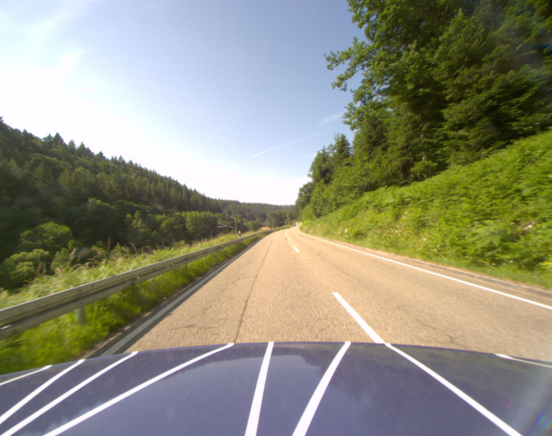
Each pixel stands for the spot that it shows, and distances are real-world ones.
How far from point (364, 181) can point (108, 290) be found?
2619cm

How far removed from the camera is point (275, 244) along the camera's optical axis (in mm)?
19710

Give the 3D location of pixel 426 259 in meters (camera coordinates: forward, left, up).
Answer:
(8.34, -5.47, -1.53)

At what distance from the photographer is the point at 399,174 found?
2924 cm

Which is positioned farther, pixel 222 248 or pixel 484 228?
pixel 222 248

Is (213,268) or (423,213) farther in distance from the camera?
(423,213)

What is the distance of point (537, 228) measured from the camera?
6.27 meters

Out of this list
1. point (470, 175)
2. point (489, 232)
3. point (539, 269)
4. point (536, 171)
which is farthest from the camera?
point (470, 175)

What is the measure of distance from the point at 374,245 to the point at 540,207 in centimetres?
682

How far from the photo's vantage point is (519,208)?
736 centimetres

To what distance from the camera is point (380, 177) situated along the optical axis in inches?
1107

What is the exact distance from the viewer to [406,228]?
11.9 meters

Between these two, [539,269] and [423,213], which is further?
[423,213]

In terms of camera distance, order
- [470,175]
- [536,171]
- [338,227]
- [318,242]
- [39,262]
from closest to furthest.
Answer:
[536,171] → [470,175] → [318,242] → [338,227] → [39,262]

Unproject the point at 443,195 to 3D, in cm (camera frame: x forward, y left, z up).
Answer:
(1069, -768, 102)

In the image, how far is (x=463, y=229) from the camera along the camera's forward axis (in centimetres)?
792

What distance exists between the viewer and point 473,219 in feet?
26.7

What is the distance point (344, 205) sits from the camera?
26.4m

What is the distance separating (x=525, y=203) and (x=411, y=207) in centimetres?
639

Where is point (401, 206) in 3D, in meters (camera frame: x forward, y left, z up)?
(13.51, -7.32, 0.68)

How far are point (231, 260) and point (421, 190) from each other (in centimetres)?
1041

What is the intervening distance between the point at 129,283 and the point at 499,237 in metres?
9.25

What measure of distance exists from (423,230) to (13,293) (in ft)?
283
